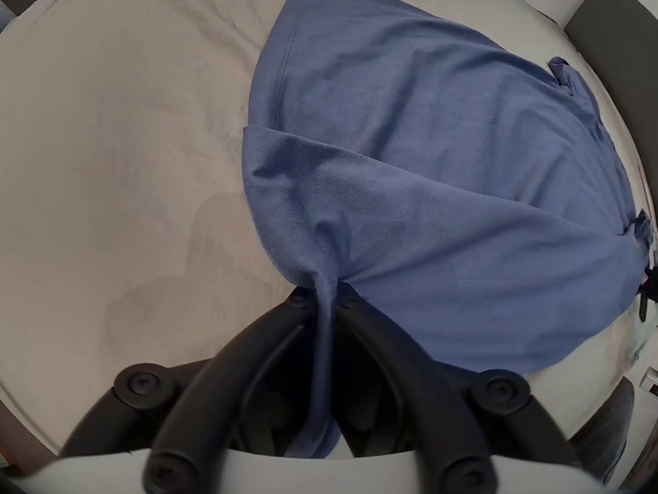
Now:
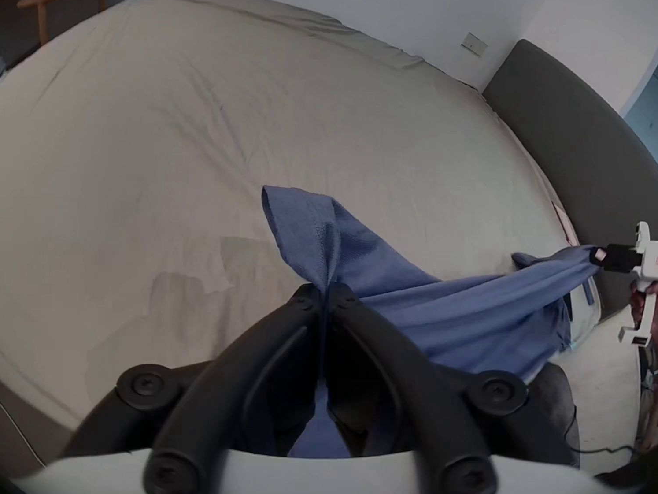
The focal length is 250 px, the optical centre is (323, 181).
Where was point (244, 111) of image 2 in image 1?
out of view
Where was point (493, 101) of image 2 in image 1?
[576, 39]
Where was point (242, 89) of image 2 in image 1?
out of view
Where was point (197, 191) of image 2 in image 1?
[183, 71]
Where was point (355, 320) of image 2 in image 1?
on the gripper
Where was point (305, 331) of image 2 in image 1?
on the gripper
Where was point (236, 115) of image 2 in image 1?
out of view
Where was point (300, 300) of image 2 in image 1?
on the gripper
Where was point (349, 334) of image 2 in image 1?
on the gripper
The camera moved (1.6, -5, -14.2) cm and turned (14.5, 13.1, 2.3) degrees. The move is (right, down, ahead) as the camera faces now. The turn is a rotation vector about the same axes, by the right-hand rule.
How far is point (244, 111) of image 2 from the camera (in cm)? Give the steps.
Same point in image 1: out of view, so can't triangulate
Depth ≈ 40.8 cm
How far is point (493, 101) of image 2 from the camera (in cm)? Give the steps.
Same point in image 1: (576, 39)
Lens distortion: too large to triangulate
Depth ≈ 129.1 cm
